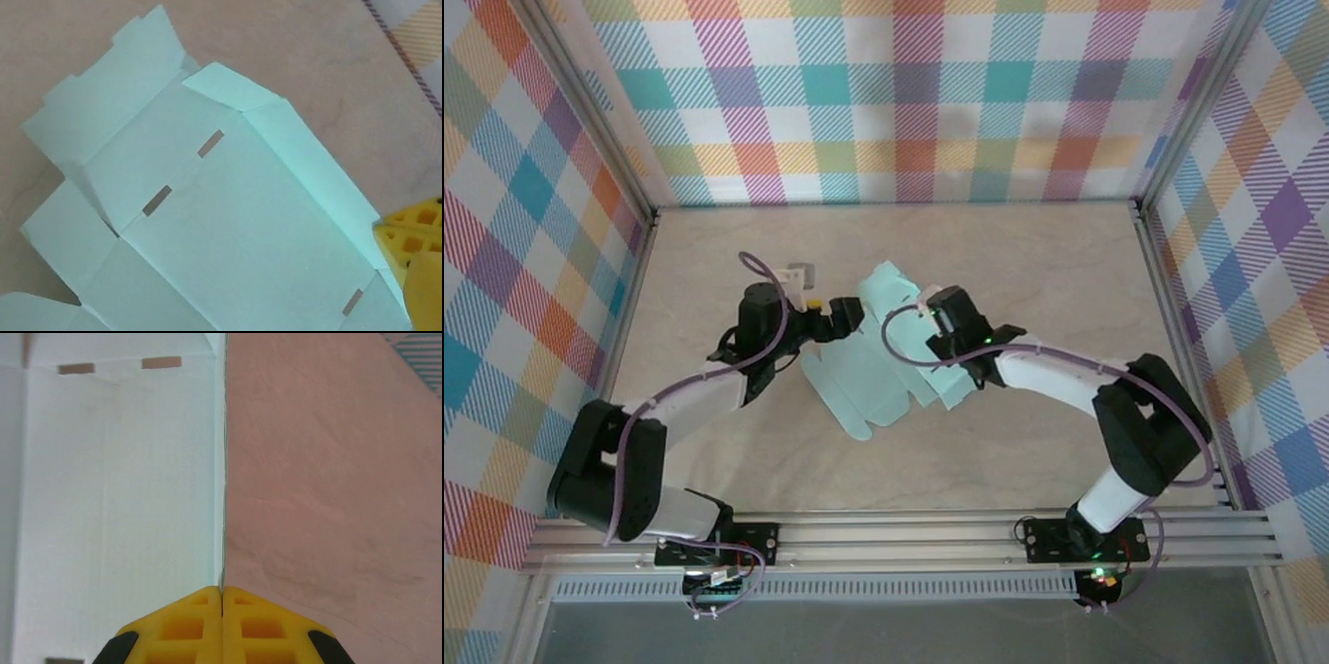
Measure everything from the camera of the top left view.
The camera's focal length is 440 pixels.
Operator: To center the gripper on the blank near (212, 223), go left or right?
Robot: right
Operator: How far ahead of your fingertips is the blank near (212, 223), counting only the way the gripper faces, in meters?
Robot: 0.13 meters
